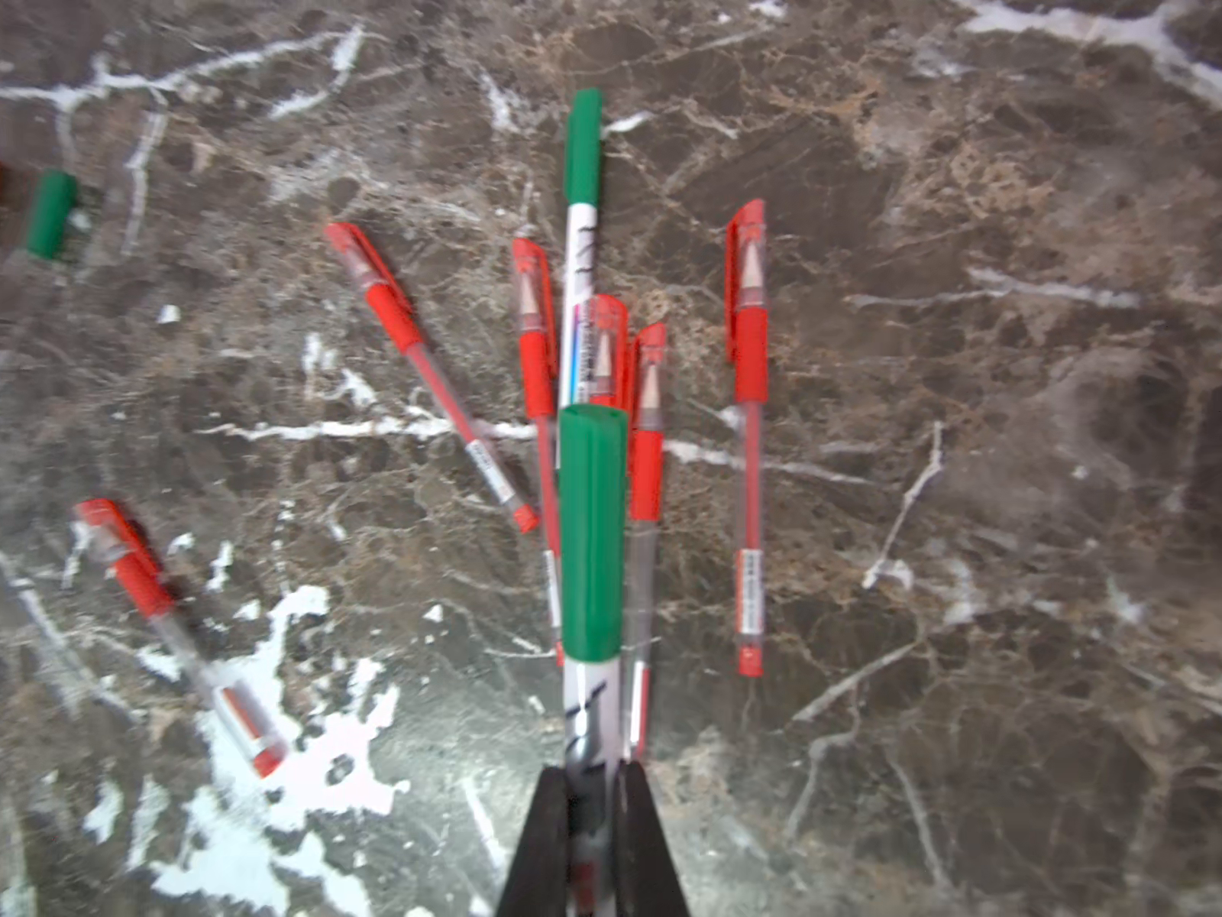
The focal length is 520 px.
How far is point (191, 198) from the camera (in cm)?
24.9
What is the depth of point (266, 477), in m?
0.225
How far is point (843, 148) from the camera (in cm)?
18.1
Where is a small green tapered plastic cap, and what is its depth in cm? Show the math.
Location: (57, 186)
Endpoints: (37, 255), (62, 172)
Apparent span = √((62 − 37)² + (255 − 172)²) = 87 px
Actual span ≈ 4.1 cm
Depth = focal length × actual span ÷ apparent span = 520 × 4.1 ÷ 87 = 24.5 cm
